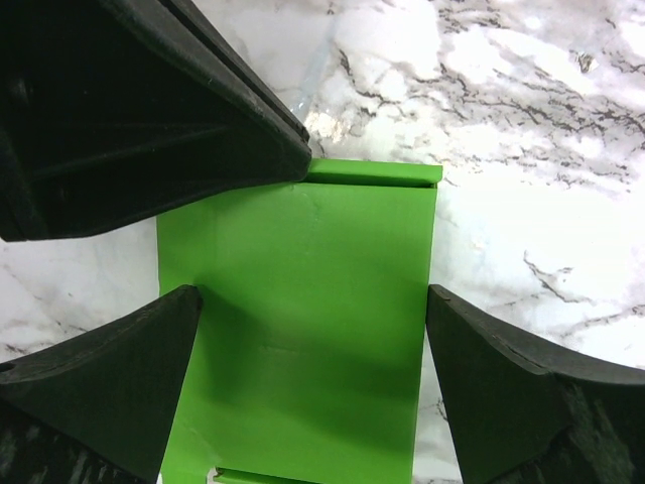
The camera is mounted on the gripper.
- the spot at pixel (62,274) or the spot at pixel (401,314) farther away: the spot at pixel (62,274)
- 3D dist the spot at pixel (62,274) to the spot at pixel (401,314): 6 inches
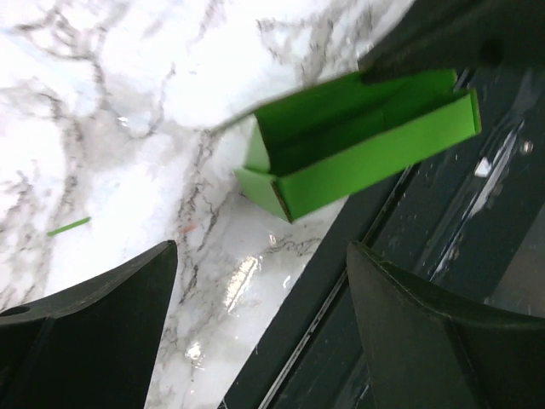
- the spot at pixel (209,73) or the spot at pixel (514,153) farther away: the spot at pixel (514,153)
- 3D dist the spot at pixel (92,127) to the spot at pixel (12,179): 2 inches
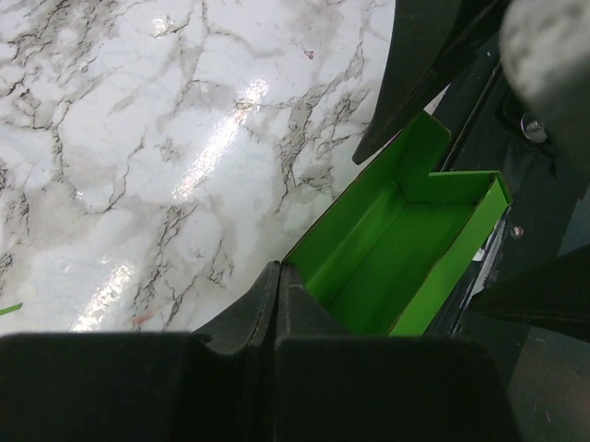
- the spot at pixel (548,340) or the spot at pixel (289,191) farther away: the spot at pixel (548,340)
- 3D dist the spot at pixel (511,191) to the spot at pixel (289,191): 8 inches
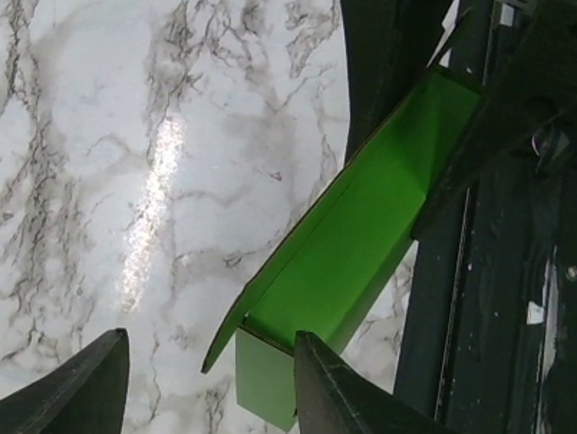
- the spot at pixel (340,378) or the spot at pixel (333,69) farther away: the spot at pixel (333,69)
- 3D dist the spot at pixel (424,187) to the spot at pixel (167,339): 9 inches
